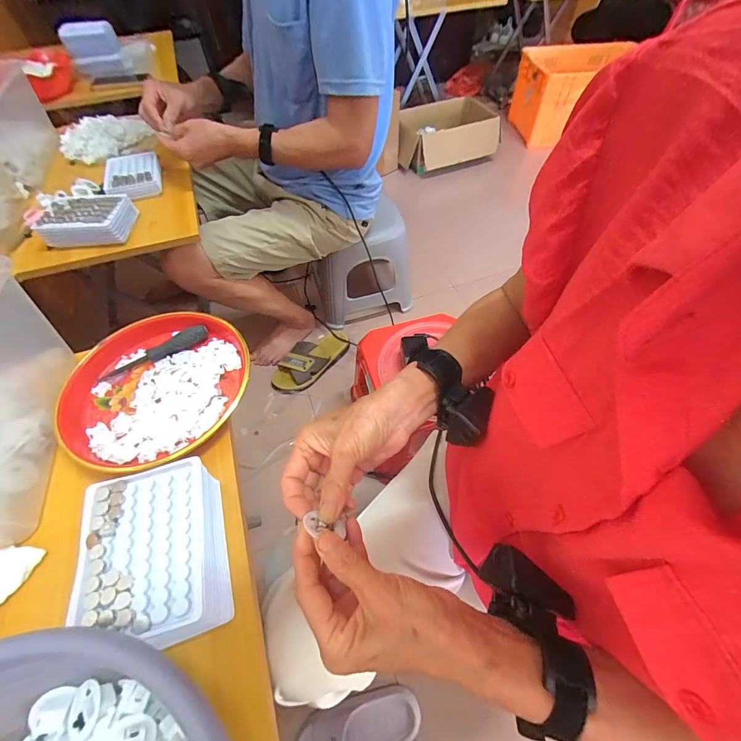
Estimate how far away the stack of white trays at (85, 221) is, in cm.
60.8
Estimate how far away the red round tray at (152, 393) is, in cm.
43.3
